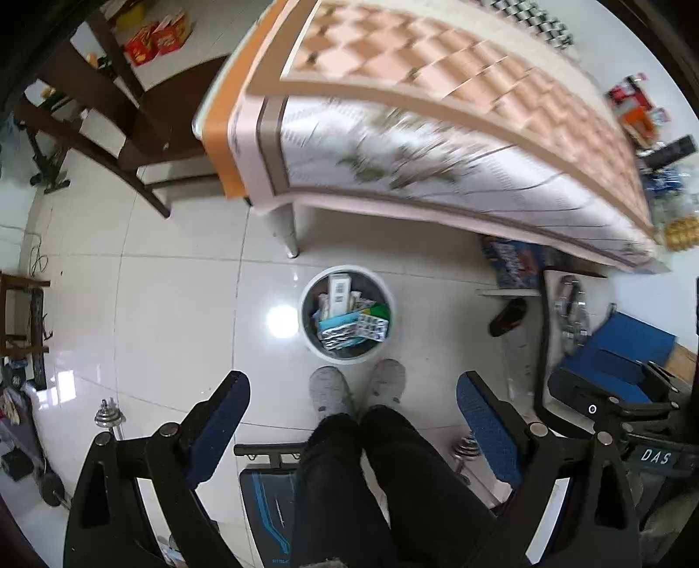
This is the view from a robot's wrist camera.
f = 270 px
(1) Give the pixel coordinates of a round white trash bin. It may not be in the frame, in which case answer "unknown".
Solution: (309, 332)
